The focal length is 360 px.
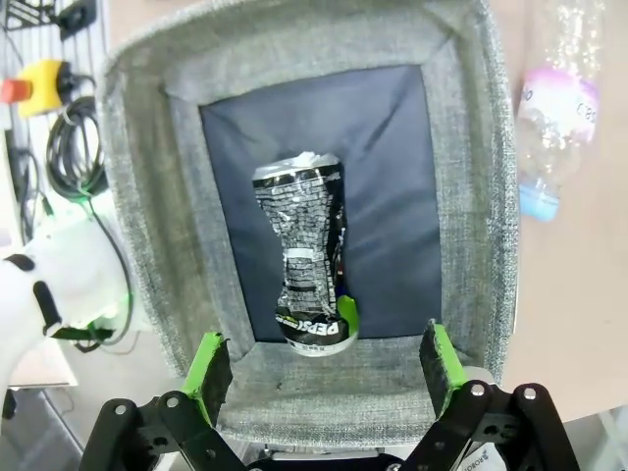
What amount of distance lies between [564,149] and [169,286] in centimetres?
27.2

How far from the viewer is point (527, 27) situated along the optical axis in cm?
19.0

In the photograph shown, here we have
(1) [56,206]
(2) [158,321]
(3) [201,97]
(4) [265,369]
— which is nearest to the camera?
(2) [158,321]

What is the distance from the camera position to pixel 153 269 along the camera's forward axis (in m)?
0.214

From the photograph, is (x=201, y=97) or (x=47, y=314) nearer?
(x=201, y=97)

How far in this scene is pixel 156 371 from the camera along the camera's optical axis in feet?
5.046

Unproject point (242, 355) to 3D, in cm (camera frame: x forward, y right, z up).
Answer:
(30.0, -6.3, -10.0)

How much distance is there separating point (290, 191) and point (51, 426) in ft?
9.970

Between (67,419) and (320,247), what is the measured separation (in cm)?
288.7

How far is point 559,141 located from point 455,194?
0.262 ft

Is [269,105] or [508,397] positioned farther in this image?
[269,105]

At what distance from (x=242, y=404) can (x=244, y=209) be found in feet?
0.515

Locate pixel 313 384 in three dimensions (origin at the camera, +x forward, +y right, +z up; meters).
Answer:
(0.273, -0.001, -0.114)

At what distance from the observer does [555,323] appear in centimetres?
25.4

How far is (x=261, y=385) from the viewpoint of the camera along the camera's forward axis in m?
0.283

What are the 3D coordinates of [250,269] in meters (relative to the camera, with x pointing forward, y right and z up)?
(0.281, -0.051, -0.021)

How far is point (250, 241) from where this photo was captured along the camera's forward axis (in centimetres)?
27.3

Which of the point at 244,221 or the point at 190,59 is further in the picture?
the point at 244,221

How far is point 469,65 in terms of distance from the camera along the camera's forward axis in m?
0.172

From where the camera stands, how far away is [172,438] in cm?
8.3

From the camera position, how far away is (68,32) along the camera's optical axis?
38.0 centimetres

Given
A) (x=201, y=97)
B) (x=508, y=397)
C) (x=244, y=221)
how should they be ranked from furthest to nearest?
(x=244, y=221), (x=201, y=97), (x=508, y=397)

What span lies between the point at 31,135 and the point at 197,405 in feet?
1.976
